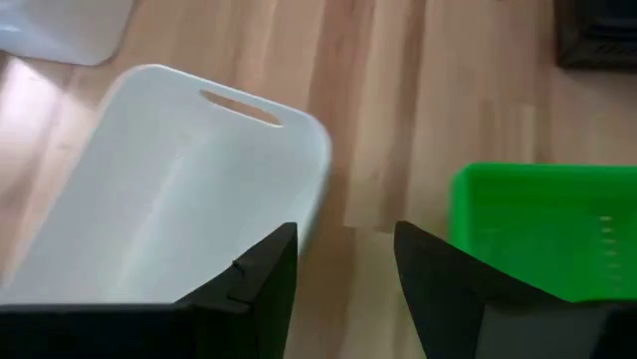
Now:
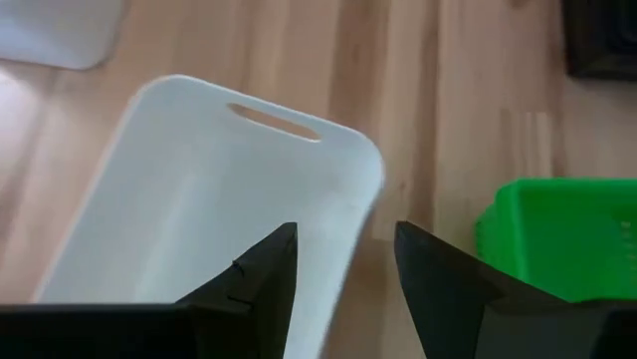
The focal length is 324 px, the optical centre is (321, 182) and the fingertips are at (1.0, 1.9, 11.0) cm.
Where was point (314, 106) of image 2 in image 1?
[293, 98]
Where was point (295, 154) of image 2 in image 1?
[263, 140]
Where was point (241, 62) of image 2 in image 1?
[232, 57]
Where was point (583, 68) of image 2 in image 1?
[566, 58]
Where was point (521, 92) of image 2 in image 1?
[506, 84]
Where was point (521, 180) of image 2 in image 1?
[472, 164]
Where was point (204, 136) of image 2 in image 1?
[188, 124]
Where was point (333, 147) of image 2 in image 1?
[292, 131]
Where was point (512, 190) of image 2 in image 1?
[462, 174]
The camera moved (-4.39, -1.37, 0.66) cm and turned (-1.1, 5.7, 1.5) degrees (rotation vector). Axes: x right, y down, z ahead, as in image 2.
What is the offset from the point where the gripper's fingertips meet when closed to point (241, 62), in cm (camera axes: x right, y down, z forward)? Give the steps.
Match in image 1: (232, 57)
Lens distortion: small
With the camera's turn undone = (232, 57) rotated by (1.1, -5.7, -1.5) degrees = (192, 48)
Disparity in x = 192 - 241 = -49 px
Pixels from centre = 192 - 321 = -129 px
Depth = (focal length * move right - pixels from centre * move ahead) / disparity = (324 * (-4.39) - (-129) * 0.66) / (-49) = (-1422.36 - (-85.14)) / (-49) = -1337.22 / (-49) = 27.3 cm
Right of the camera = (x - centre x) * depth / focal length = (241 - 321) * 27.3 / 324 = -6.7 cm
Down from the camera = (y - centre y) * depth / focal length = (62 - 182) * 27.3 / 324 = -10.1 cm
Offset = (right, down, depth) - fingertips = (-6.7, -10.1, 27.3) - (1.0, 1.9, 11.0) = (-7.7, -12.0, 16.3) cm
Would closing now pinch that exact spot? no
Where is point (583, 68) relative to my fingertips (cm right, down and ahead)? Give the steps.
Match in image 1: (566, 58)
Lens distortion: small
With the camera's turn undone = (566, 58) rotated by (1.1, -5.7, -1.5) degrees = (517, 54)
Disparity in x = 517 - 583 = -66 px
Pixels from centre = 517 - 321 = 196 px
Depth = (focal length * move right - pixels from centre * move ahead) / disparity = (324 * (-4.39) - 196 * 0.66) / (-66) = (-1422.36 - 129.36) / (-66) = -1551.72 / (-66) = 23.5 cm
Right of the camera ~ 19.4 cm
Down from the camera ~ -8.4 cm
Offset = (right, down, depth) - fingertips = (19.4, -8.4, 23.5) - (1.0, 1.9, 11.0) = (18.4, -10.3, 12.5) cm
Would closing now pinch that exact spot? no
